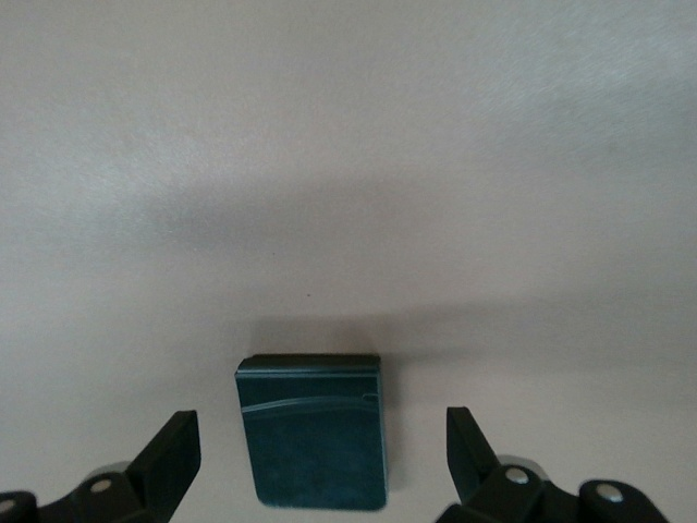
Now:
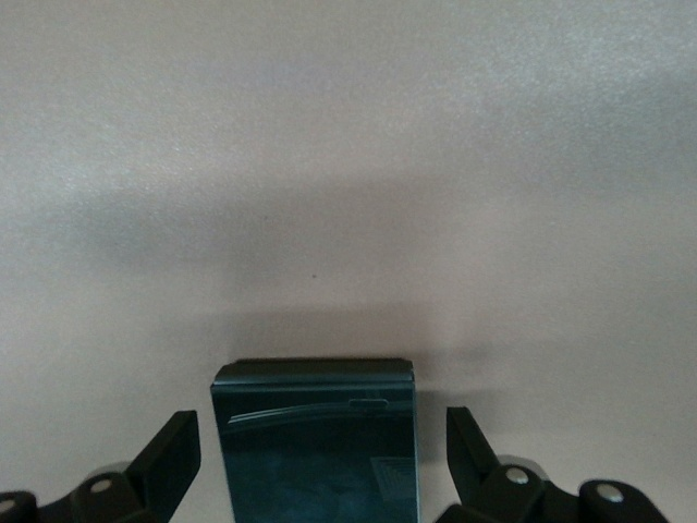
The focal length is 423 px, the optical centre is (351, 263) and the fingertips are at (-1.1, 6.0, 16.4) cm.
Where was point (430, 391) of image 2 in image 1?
[406, 384]
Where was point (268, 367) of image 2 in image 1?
[279, 360]
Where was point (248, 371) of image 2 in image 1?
[264, 362]
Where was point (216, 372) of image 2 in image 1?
[239, 363]
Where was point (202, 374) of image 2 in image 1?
[228, 364]
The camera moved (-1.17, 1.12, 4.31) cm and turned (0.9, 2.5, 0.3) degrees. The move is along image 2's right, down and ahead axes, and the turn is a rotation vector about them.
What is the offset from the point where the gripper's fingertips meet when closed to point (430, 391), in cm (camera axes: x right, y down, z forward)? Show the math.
In image 1: (406, 384)
Lens distortion: small
Without the rotation = (406, 384) rotated by (-0.9, -2.5, -0.3) degrees = (388, 390)
Shift in x = 388 - 430 = -42 px
Pixels from centre = 388 - 351 = 37 px
Depth = (focal length × move right - pixels from centre × move ahead) / shift = (423 × (-1.17) - 37 × 4.31) / (-42) = (-494.91 - 159.47) / (-42) = -654.38 / (-42) = 15.6 cm
Right of the camera = (x - centre x) × depth / focal length = (430 - 351) × 15.6 / 423 = 2.9 cm
Down from the camera = (y - centre y) × depth / focal length = (391 - 263) × 15.6 / 423 = 4.7 cm
From the fingertips = (right, down, depth) - fingertips = (2.9, 4.7, 15.6) - (-1.1, 6.0, 16.4) = (4.0, -1.3, -0.8) cm
Between the fingers? maybe
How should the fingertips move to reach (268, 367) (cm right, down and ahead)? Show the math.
In image 1: (279, 360)
Lens distortion: small
Without the rotation = (279, 360) rotated by (-0.9, -2.5, -0.3) degrees = (260, 368)
Shift in x = 260 - 268 = -8 px, too small to triangulate
Estimated depth ≈ 14.9 cm
Right of the camera = (x - centre x) × depth / focal length = (268 - 351) × 14.9 / 423 = -2.9 cm
Down from the camera = (y - centre y) × depth / focal length = (367 - 263) × 14.9 / 423 = 3.7 cm
From the fingertips = (right, down, depth) - fingertips = (-2.9, 3.7, 14.9) - (-1.1, 6.0, 16.4) = (-1.8, -2.3, -1.5) cm
Between the fingers? no
